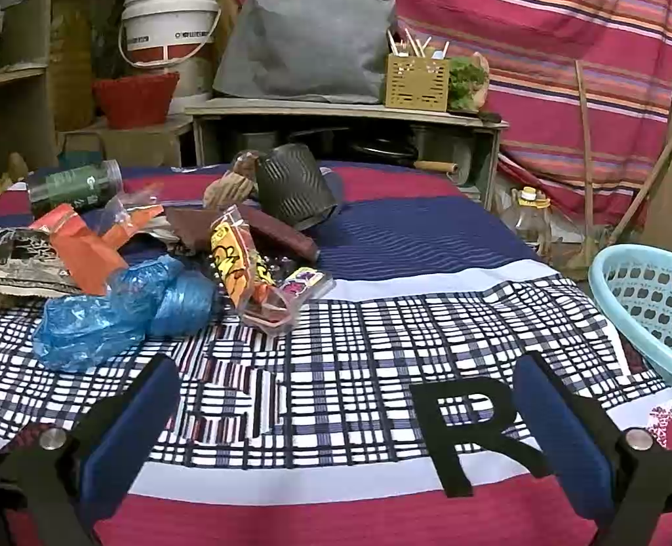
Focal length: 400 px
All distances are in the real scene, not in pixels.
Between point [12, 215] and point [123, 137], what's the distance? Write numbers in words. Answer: Forty-one centimetres
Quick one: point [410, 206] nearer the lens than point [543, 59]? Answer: Yes
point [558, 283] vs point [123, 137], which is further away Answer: Point [123, 137]
